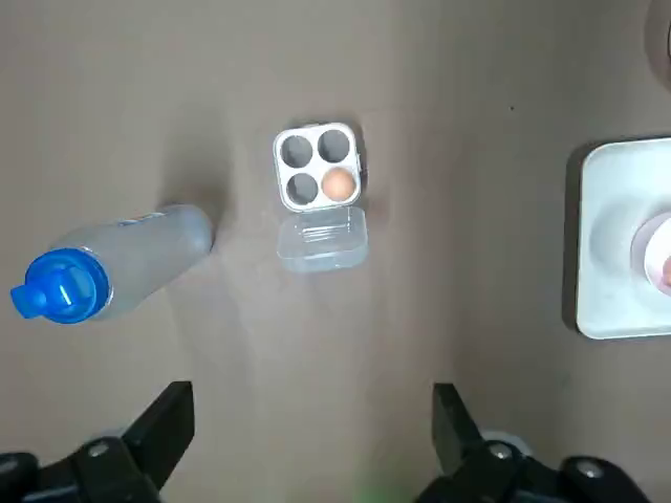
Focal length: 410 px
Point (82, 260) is 9.4 in above the tabletop.
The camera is 21.7 in above the tabletop.
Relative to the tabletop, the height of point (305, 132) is 1.2 in.
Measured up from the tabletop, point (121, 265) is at 8.2 in.
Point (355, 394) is 0.0 in above the tabletop.
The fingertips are 16.2 in off the tabletop.
